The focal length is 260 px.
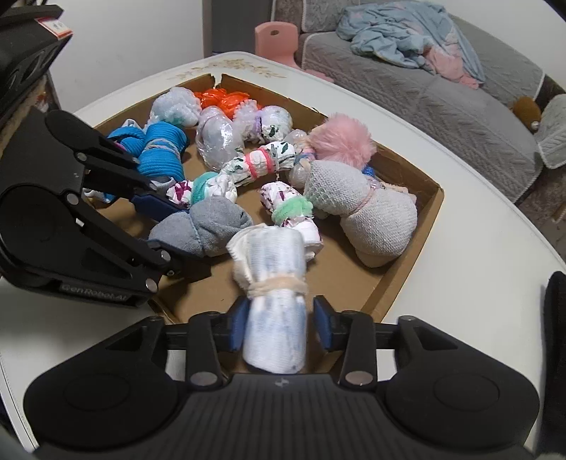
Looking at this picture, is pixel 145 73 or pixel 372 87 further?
pixel 145 73

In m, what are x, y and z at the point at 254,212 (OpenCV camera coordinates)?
(-0.022, -0.024, 0.226)

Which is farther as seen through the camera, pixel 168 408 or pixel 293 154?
pixel 293 154

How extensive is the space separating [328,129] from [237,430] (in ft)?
0.742

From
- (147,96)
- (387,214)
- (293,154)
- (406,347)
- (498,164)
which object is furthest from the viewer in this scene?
(498,164)

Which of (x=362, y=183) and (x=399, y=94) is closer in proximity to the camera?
(x=362, y=183)

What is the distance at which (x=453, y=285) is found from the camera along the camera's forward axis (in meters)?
0.207

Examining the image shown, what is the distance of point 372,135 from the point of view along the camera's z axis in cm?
32.9

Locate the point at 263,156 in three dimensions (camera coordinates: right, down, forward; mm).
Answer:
(-15, -73, 220)

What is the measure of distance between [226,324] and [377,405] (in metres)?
0.067

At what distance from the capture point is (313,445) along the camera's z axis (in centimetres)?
3.7

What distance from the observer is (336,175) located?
18.2cm

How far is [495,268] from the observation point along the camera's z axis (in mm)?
221

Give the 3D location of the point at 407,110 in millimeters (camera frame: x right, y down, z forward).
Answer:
(520, -532, 892)

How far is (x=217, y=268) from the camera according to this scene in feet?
0.638

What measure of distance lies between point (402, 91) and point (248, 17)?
1597 mm

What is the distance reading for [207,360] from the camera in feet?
0.215

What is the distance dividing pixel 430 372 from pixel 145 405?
0.068m

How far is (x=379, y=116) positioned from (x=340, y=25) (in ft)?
3.561

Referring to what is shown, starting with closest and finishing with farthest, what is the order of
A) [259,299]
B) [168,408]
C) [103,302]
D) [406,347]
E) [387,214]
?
1. [168,408]
2. [406,347]
3. [103,302]
4. [259,299]
5. [387,214]

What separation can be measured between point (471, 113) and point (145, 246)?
3.674 ft

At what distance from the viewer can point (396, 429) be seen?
3.8cm

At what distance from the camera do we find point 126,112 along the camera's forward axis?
23.9 centimetres
